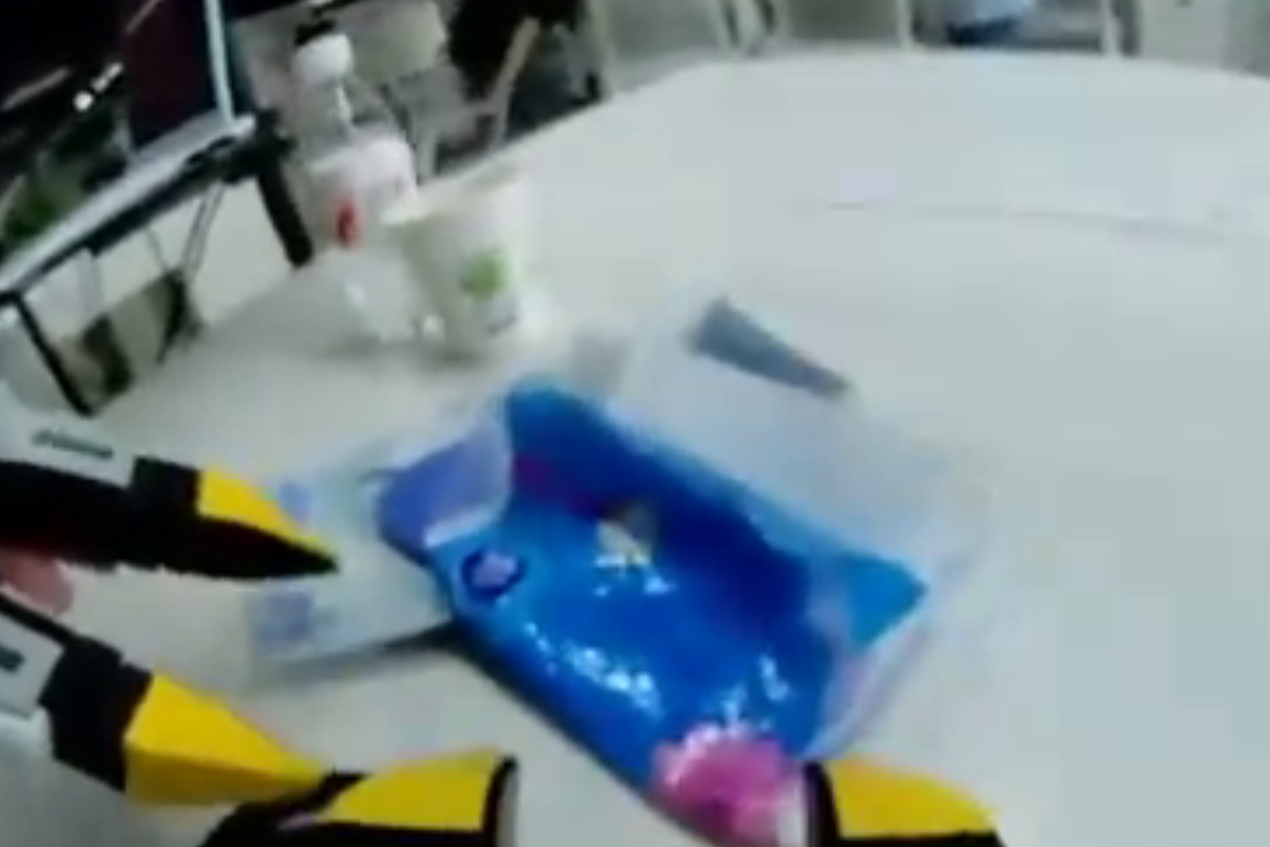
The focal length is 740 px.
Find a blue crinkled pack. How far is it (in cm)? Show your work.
Position in the image: (662, 607)
Opposite edges: (550, 715), (702, 463)
Size in pixels = sqrt((702 - 550)**2 + (715 - 463)**2) = 294 px
Physical size ~ 7.4 cm
Depth = focal length * physical size / size in pixels = 740 * 7.4 / 294 = 18.6 cm
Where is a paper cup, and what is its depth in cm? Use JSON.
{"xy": [460, 232], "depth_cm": 31.7}
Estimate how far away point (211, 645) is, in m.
0.233
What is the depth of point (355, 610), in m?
0.220
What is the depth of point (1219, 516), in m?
0.173
